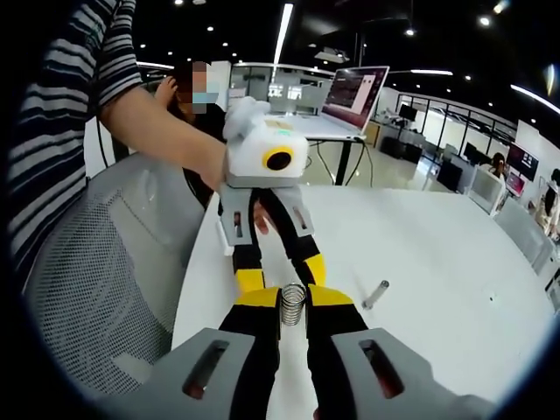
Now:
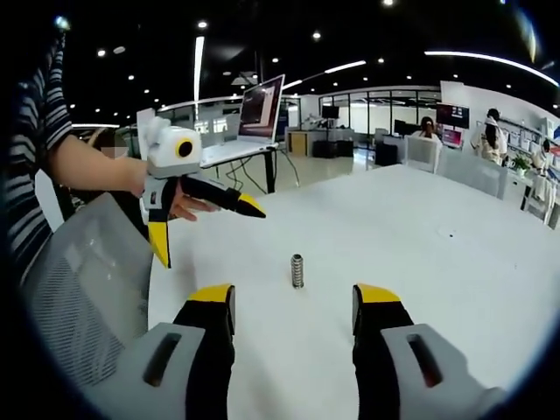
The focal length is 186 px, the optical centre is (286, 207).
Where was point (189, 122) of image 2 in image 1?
[264, 82]
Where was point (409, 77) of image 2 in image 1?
[490, 104]
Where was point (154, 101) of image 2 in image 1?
[231, 55]
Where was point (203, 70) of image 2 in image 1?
[288, 37]
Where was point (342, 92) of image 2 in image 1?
[423, 96]
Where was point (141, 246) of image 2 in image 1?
[193, 207]
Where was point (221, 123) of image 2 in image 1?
[296, 91]
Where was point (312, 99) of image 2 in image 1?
[392, 93]
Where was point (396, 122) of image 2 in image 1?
[468, 144]
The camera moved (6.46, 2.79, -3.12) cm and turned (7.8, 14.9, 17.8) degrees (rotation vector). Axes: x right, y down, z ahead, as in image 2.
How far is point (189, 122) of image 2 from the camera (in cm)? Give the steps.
In image 1: (264, 82)
Lens distortion: too large to triangulate
Estimated depth: about 457.9 cm
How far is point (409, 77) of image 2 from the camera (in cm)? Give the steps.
In image 1: (490, 104)
Lens distortion: too large to triangulate
Estimated depth: about 349.0 cm
